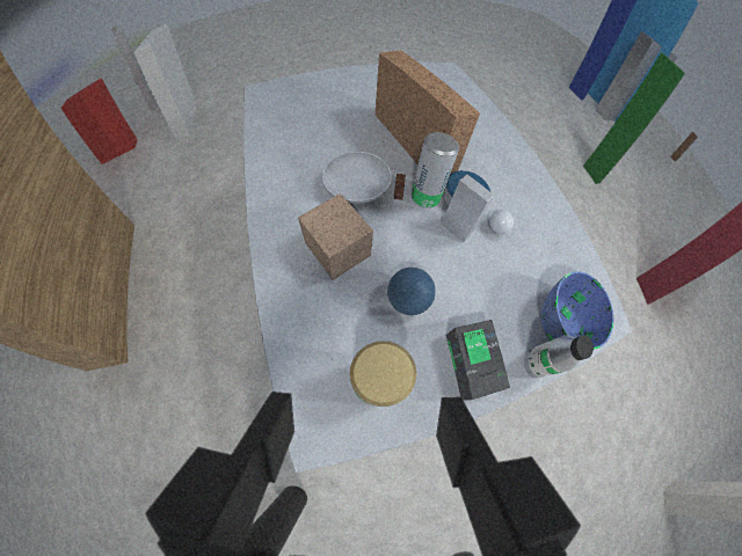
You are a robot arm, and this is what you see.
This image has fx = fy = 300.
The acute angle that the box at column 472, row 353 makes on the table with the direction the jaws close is 78 degrees.
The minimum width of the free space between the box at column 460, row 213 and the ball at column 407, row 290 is 11 centimetres.
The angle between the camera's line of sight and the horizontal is 66 degrees.
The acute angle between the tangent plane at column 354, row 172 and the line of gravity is 88 degrees.
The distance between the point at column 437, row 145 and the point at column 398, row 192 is 13 centimetres.
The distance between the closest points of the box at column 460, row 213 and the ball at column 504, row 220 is 4 centimetres.
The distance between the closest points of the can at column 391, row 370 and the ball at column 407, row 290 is 6 centimetres.
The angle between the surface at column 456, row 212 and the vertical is 0 degrees.
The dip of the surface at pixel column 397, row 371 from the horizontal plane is 0 degrees.
